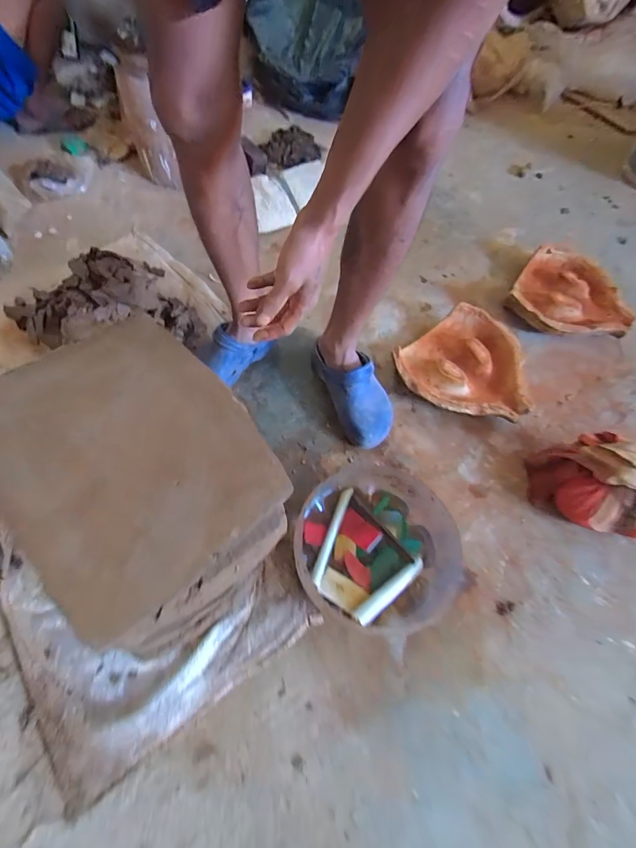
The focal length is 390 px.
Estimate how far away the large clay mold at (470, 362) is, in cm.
85.1
